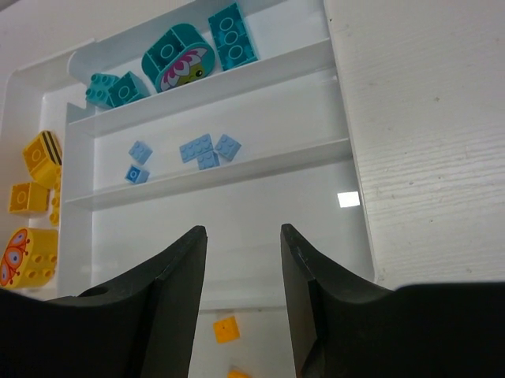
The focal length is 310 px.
Treating the picture as a map oriented with south at the top, which is further south: the orange brick near (226, 332) or the small light blue brick near (226, 146)?
The small light blue brick
With y measured downward from the top of the image, whose center has the higher y number, the small light blue lego near (199, 146) or the orange brick near (226, 332)?
The orange brick
